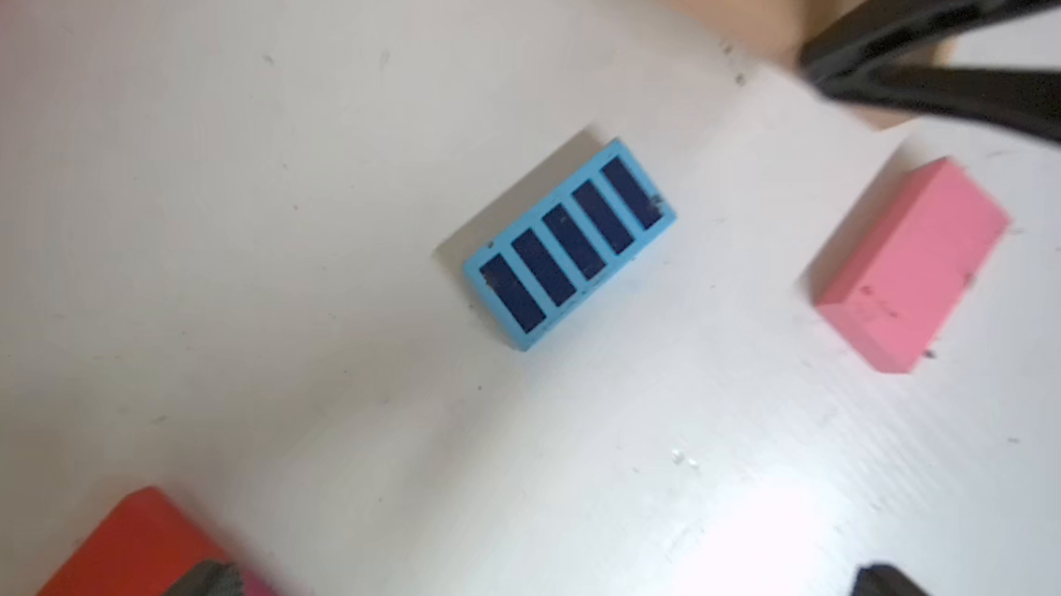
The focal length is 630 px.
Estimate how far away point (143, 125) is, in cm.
16.8
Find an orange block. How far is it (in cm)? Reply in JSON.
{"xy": [144, 543], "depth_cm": 14.1}
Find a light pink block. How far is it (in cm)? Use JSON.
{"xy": [892, 298], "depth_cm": 18.2}
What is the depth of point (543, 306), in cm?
16.5
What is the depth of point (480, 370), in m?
0.172
